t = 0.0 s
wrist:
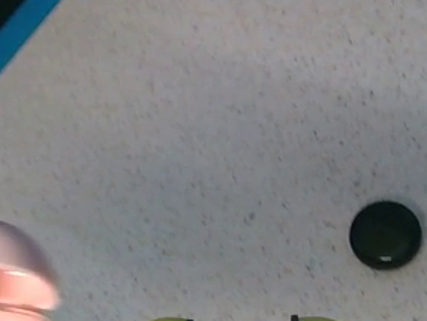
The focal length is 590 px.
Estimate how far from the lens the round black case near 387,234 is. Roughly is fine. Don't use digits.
Forty centimetres

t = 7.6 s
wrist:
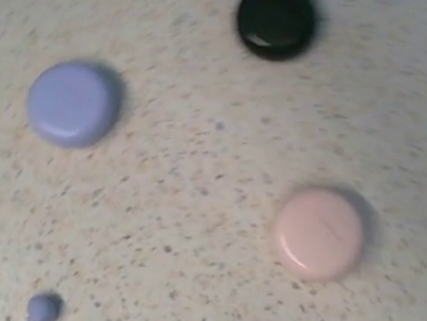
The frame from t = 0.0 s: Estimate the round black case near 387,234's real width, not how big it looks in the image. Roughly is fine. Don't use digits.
Five centimetres

